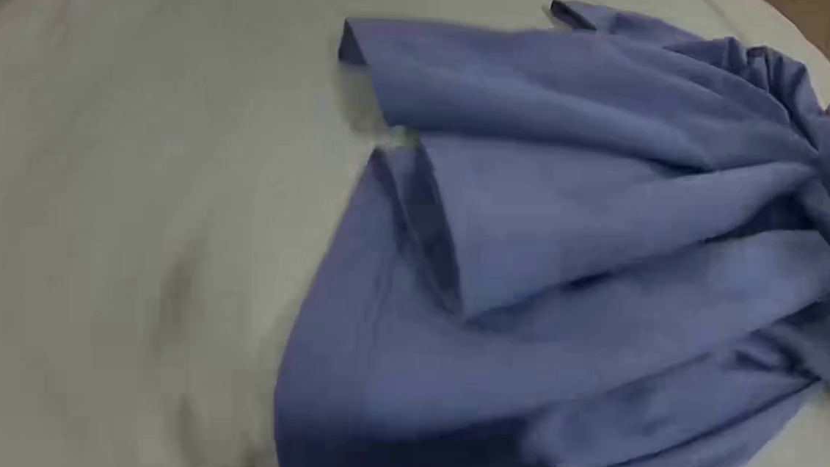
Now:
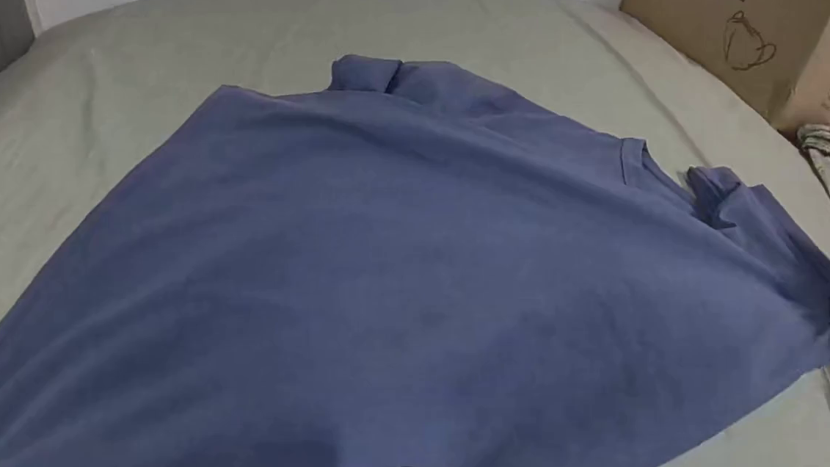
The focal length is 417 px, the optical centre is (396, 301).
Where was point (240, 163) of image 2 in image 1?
moved
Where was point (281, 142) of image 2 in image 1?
moved
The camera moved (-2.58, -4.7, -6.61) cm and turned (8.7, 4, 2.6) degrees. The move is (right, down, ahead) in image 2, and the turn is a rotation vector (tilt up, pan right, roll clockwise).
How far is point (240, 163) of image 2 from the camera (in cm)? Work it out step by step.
Match in image 1: it moved, so can't triangulate
Estimated depth ≈ 25.3 cm
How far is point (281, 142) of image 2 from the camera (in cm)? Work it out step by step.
Match in image 1: it moved, so can't triangulate
Estimated depth ≈ 26.4 cm
